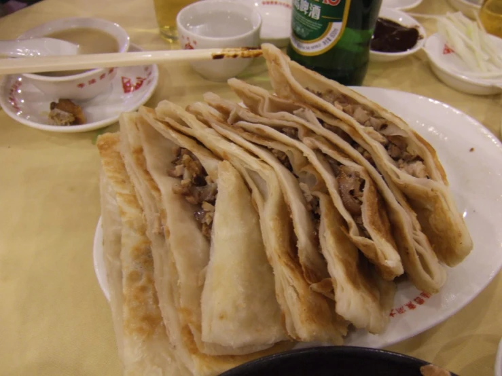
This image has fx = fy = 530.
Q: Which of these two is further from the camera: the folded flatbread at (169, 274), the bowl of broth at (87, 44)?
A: the bowl of broth
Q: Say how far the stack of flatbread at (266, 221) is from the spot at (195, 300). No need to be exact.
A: 2 in
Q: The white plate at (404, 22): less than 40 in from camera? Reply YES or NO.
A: YES
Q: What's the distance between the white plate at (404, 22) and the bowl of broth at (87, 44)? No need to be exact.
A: 12 in
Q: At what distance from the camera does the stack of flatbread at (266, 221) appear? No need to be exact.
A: 11 in
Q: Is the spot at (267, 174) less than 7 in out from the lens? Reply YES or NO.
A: NO
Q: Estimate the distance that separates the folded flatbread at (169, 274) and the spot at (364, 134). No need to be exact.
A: 5 in
